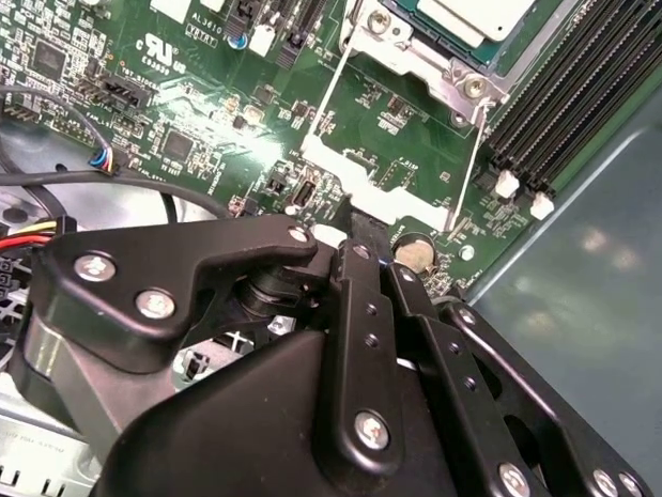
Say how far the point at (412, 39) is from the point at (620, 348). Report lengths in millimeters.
approximately 195 millimeters
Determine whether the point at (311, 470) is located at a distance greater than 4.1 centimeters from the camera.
yes
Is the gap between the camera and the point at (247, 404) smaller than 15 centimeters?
yes
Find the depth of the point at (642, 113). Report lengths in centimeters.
approximately 17.6 centimeters
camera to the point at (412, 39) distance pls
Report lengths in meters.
approximately 0.160 meters
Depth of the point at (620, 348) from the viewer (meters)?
approximately 0.227 meters
